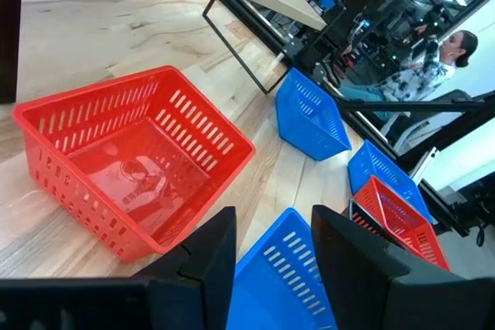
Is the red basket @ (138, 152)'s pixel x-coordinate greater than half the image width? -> no
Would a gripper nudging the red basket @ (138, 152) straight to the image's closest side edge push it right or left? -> left
